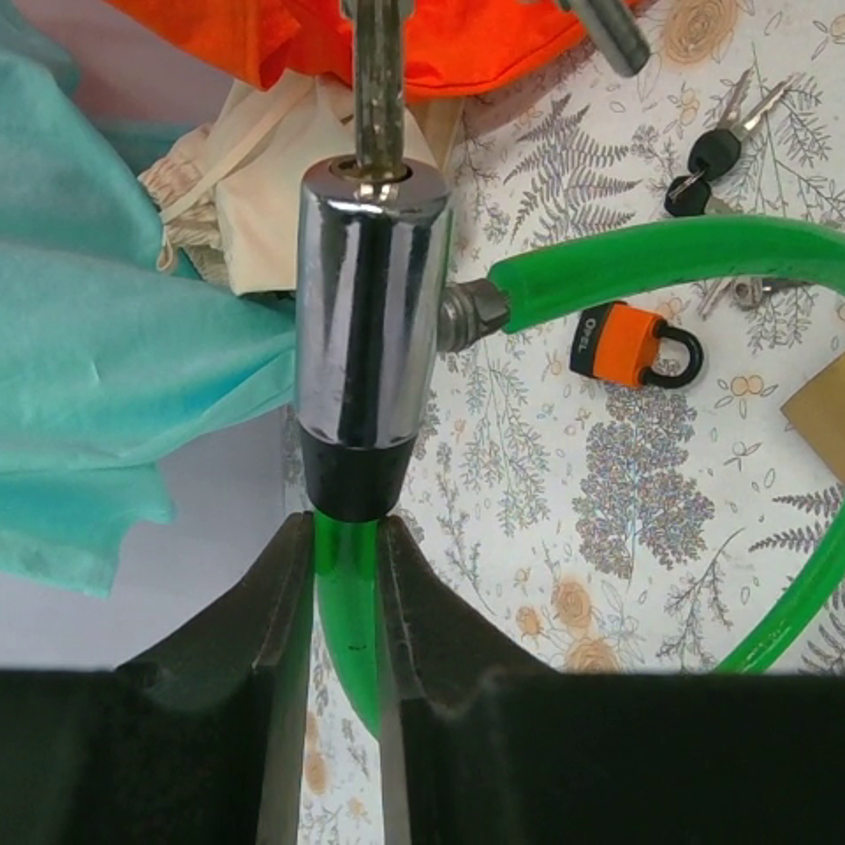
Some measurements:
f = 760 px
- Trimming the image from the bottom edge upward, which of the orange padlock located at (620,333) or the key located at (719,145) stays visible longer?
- the key
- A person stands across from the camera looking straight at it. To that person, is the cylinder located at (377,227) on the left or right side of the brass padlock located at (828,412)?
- right
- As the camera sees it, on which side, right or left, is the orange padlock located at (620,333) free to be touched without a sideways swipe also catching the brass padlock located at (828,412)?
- left
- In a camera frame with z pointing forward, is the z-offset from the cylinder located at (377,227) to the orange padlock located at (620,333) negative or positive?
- positive
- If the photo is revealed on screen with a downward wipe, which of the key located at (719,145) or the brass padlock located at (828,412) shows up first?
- the key
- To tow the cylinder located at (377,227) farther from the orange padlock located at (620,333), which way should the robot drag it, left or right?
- left
